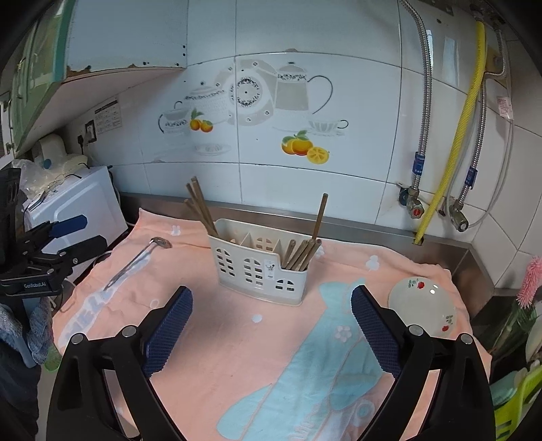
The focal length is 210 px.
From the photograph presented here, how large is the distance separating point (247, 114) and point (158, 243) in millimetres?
413

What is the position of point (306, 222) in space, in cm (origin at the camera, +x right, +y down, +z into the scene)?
(8.3, -1.9, 47.6)

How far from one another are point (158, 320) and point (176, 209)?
0.550 metres

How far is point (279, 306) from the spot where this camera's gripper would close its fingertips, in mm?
311

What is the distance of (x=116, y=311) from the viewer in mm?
364

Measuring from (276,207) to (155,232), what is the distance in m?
0.400

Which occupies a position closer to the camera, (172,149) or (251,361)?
(251,361)

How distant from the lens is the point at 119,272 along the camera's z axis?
453 mm

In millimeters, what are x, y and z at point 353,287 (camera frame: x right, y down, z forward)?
(195, 132, 451)

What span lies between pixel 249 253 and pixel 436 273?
0.458m

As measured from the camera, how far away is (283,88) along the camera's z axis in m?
0.339

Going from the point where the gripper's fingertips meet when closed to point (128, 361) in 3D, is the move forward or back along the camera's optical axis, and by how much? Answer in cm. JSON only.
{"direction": "back", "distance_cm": 7.9}

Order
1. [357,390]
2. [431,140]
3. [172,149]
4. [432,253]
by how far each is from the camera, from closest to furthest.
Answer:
[357,390]
[431,140]
[432,253]
[172,149]

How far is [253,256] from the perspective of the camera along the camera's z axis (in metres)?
0.358

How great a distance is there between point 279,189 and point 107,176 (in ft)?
1.750

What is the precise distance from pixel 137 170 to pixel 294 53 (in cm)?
56.5

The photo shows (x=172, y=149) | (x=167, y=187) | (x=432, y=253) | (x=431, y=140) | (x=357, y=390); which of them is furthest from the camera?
(x=167, y=187)

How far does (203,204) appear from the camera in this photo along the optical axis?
344 millimetres

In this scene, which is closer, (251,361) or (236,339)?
(251,361)

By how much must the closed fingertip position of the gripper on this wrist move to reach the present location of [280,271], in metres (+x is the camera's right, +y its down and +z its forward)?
(0.016, 0.035, 0.232)

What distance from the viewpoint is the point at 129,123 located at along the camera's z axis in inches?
18.14

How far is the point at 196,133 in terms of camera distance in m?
0.441

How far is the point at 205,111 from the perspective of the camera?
40.3cm

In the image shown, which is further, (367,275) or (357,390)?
(367,275)

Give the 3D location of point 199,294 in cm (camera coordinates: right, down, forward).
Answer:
(-16.0, 14.3, 43.3)

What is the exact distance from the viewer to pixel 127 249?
51.3cm

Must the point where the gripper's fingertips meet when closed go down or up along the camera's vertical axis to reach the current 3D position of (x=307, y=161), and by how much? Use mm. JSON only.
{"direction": "up", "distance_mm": 182}
